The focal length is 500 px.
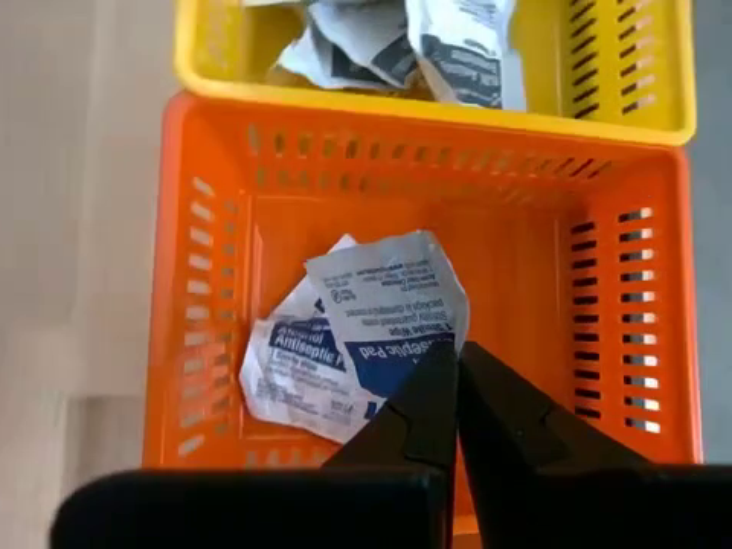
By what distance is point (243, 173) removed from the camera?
16.5 cm

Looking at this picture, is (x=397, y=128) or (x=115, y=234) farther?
(x=115, y=234)

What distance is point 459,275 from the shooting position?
0.190 m

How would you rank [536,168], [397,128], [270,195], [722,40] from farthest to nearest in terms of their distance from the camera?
[722,40] → [270,195] → [536,168] → [397,128]

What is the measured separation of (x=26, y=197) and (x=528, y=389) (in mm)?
176

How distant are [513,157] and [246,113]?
8.1 cm

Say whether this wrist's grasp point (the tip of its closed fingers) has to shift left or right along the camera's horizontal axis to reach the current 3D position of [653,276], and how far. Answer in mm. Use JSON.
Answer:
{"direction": "right", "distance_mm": 73}

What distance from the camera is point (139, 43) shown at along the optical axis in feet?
0.602

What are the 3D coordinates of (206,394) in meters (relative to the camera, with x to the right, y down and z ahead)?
(-0.046, 0.035, 0.147)

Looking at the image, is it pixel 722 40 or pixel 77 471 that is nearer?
pixel 77 471

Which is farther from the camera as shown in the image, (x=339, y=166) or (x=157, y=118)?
(x=157, y=118)

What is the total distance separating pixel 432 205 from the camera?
0.190 m

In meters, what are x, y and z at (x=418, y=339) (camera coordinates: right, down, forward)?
(0.018, 0.021, 0.162)

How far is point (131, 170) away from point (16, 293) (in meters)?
0.055

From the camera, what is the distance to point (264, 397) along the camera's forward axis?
172mm

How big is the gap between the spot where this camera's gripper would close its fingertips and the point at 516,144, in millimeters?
72

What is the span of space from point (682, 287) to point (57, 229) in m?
0.205

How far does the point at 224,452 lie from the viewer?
16.1cm

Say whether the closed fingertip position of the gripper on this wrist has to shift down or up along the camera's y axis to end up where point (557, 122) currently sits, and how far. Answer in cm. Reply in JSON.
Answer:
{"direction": "up", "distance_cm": 6.3}

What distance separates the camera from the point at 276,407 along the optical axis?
172mm

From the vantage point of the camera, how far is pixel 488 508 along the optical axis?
0.246 feet

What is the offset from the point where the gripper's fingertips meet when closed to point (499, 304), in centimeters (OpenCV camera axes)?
(3.2, -0.7, 8.3)

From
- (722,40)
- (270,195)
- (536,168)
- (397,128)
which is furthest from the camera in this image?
(722,40)

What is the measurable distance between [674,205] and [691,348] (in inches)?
1.77

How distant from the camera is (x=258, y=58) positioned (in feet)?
0.594

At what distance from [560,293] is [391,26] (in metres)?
0.118

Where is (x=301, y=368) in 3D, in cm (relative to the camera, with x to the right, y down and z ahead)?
(-2.2, 3.2, 17.1)
